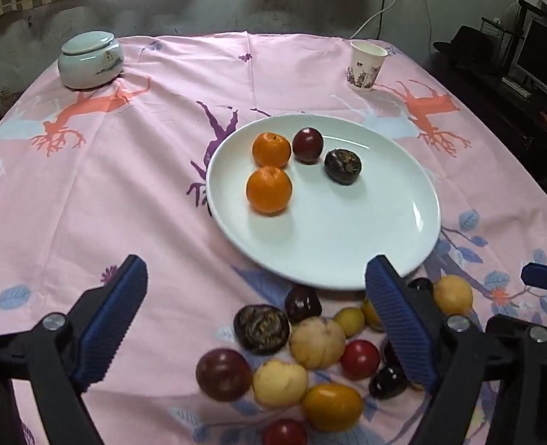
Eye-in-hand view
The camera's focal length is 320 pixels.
The nearer to the camera, of the surface at 215,25 and the surface at 112,200, is the surface at 112,200.
The surface at 148,77 lies at a distance from the surface at 215,25 of about 28.3 inches.
Between the surface at 148,77 and the surface at 494,118, the nearer to the camera turns out to be the surface at 148,77.
